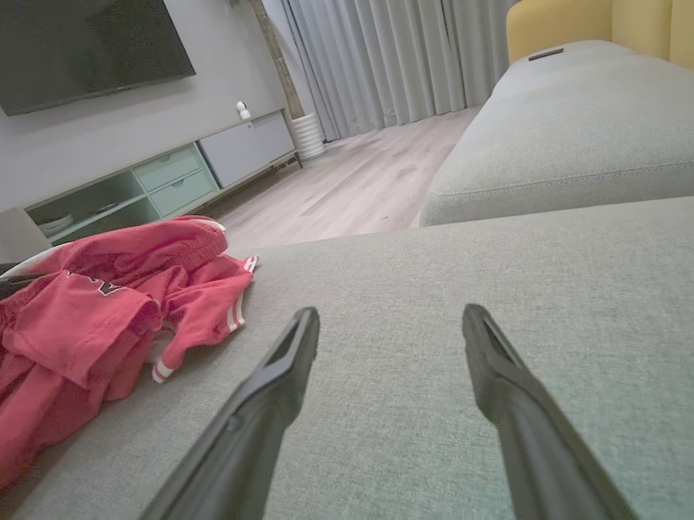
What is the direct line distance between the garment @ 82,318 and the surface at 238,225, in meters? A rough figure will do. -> Roughly 1.97 meters.
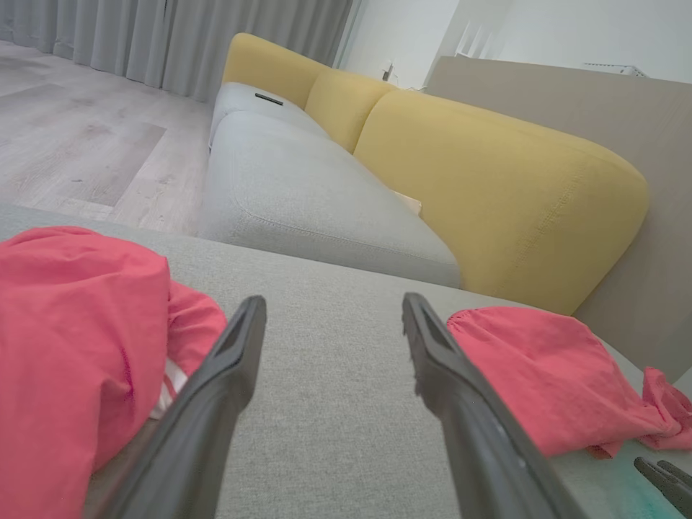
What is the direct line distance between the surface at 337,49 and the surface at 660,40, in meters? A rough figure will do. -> Roughly 2.77 meters.
